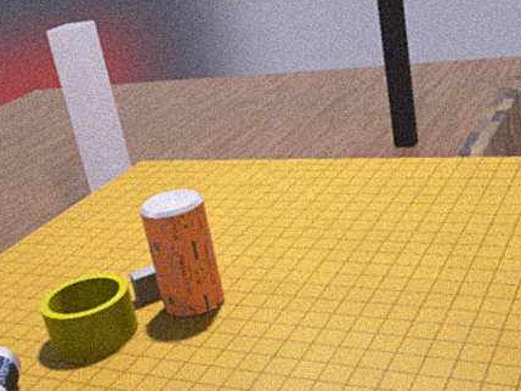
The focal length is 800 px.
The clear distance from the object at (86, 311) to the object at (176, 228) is 3 cm.
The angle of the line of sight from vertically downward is 69°.
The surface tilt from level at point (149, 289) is 90°.
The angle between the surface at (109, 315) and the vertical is 0°.
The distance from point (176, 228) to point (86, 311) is 12 cm.
